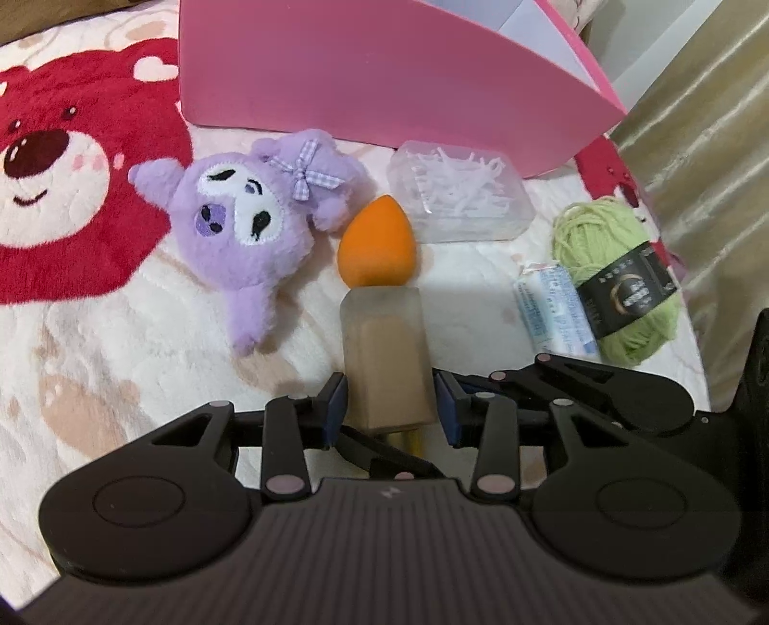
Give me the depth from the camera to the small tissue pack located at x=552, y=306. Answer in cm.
Depth: 20.9 centimeters.
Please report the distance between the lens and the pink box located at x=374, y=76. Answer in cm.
About 16.5 centimeters from the camera.
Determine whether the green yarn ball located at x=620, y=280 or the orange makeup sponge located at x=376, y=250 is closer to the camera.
Looks like the orange makeup sponge.
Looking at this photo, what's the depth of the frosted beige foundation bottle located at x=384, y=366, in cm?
The frosted beige foundation bottle located at x=384, y=366 sits about 14.7 centimeters away.
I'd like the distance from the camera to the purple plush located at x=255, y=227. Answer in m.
Roughly 0.142 meters.
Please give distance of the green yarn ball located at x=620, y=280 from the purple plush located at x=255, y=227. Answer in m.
Roughly 0.221 meters.
